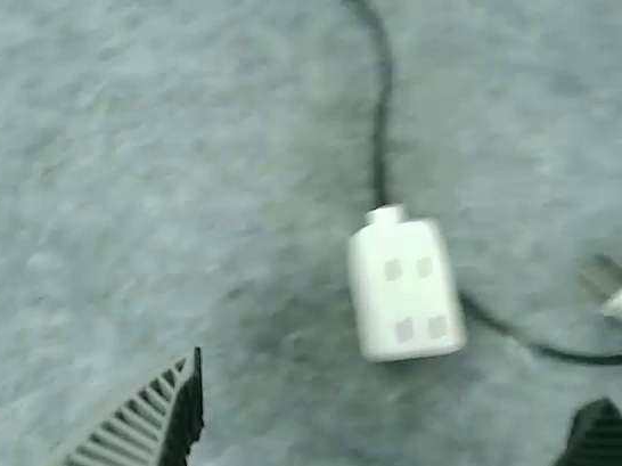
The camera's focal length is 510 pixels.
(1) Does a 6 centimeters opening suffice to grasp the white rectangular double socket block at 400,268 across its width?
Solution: Yes.
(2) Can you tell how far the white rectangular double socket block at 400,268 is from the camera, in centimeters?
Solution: I'd say 17.8 centimeters.
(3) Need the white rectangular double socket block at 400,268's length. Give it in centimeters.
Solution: Somewhere around 5.4 centimeters.
